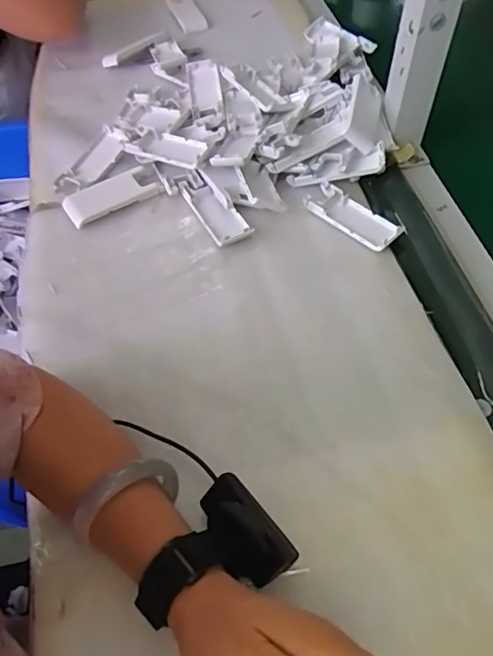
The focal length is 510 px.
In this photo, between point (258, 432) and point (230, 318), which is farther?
point (230, 318)

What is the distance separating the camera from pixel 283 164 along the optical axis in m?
0.543

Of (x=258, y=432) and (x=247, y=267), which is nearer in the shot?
(x=258, y=432)

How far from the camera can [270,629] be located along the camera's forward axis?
0.803ft

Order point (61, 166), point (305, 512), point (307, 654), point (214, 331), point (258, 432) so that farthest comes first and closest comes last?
point (61, 166), point (214, 331), point (258, 432), point (305, 512), point (307, 654)

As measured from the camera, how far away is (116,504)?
0.314 meters

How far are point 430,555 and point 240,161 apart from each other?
0.393m

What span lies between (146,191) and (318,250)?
0.196 metres

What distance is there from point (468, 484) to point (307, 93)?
458 millimetres

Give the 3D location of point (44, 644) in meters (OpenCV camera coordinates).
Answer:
(-0.131, 0.206, 0.332)

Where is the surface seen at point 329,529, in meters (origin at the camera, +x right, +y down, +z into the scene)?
(0.059, 0.142, 0.360)

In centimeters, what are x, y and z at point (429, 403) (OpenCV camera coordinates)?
(14.9, 6.2, 41.8)

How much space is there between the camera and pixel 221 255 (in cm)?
51.9

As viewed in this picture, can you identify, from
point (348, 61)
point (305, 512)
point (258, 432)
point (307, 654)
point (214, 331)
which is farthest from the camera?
point (348, 61)

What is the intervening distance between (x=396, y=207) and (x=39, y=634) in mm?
503

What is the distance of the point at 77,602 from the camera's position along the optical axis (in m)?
0.343

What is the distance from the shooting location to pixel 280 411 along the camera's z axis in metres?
0.416

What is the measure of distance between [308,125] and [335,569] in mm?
461

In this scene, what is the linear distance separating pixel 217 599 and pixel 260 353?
0.731ft

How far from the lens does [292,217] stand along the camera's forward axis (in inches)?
21.39

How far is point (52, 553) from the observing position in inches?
14.09

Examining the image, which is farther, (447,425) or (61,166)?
(61,166)

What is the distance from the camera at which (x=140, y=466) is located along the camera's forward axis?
0.326 metres
